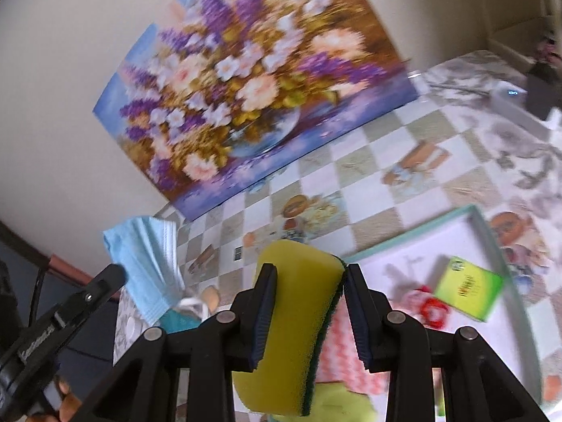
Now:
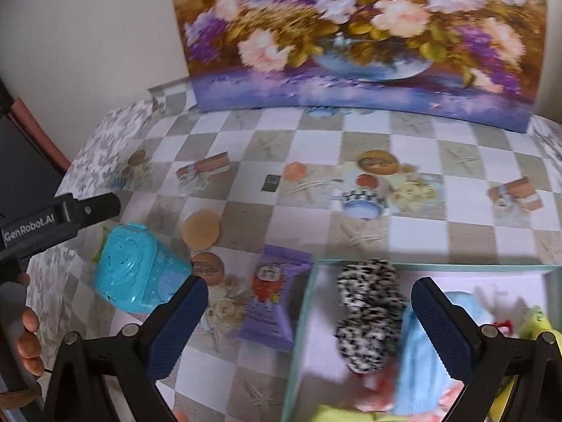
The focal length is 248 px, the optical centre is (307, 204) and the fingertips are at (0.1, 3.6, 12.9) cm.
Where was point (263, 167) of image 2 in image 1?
[232, 245]
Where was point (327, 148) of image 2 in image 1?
[263, 213]
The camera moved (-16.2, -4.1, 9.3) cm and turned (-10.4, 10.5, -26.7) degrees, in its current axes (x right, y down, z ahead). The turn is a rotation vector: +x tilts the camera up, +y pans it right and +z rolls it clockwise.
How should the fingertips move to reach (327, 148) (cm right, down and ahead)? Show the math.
In image 1: (263, 213)
Lens distortion: small
Corrected for the turn = (263, 213) rotated by (10.4, -10.5, 26.7) degrees = (226, 135)
Disparity in x = 226 - 327 = -101 px
Pixels from centre = 226 - 307 = -81 px
Depth = (focal length * move right - pixels from centre * move ahead) / disparity = (248 * (-16.2) - (-81) * 9.3) / (-101) = (-4017.6 - (-753.3)) / (-101) = -3264.3 / (-101) = 32.3 cm
Right of the camera ~ 2.7 cm
Down from the camera ~ -7.5 cm
Offset = (right, down, depth) - fingertips = (2.7, -7.5, 32.3) - (0.1, 3.6, 12.9) = (2.6, -11.1, 19.4) cm
Between the fingers? no
